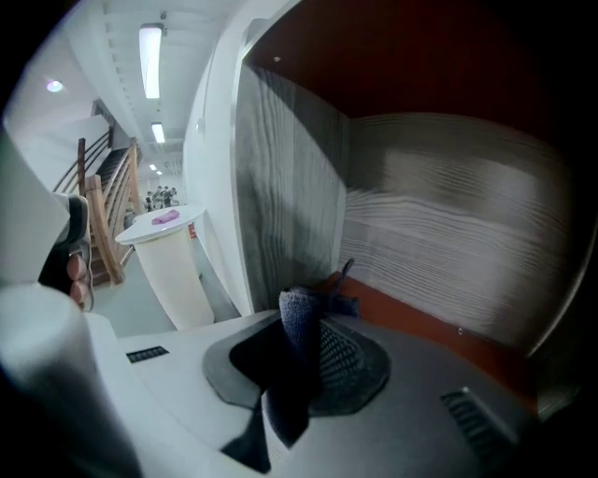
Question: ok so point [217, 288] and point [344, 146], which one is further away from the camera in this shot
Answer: Point [217, 288].

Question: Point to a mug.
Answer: Not in this picture.

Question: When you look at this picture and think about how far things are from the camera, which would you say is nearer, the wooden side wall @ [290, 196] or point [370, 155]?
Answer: The wooden side wall @ [290, 196].

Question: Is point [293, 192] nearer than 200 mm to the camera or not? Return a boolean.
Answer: True

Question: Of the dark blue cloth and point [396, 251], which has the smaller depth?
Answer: The dark blue cloth.

